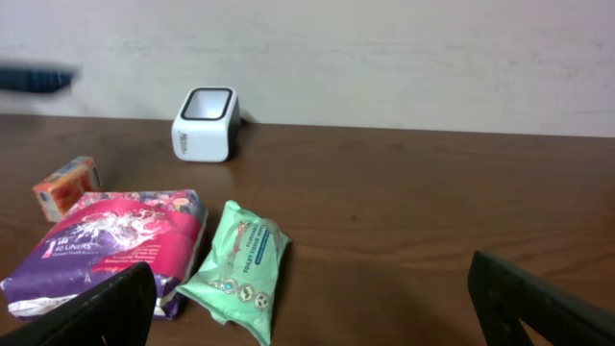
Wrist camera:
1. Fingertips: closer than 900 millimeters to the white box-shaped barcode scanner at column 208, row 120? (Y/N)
Y
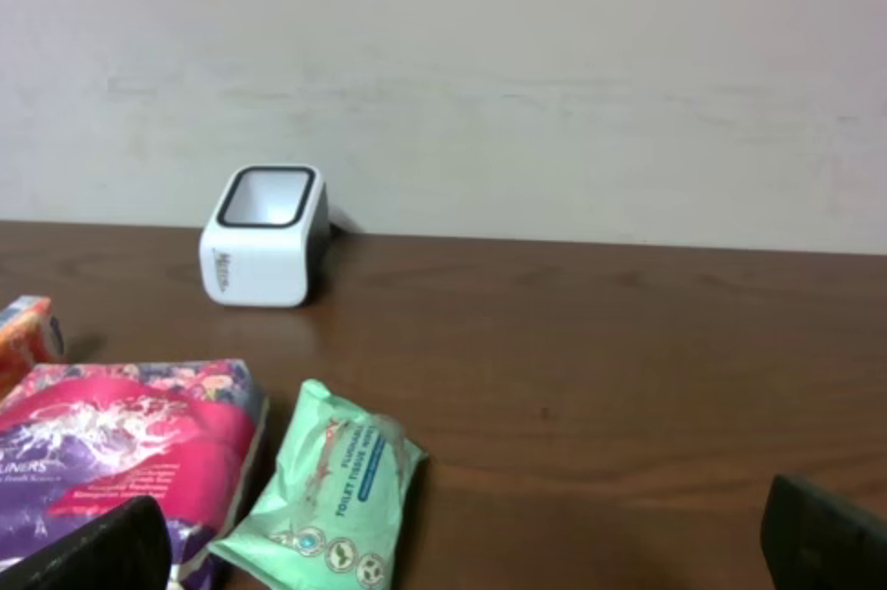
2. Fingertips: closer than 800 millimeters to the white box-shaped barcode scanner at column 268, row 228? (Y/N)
Y
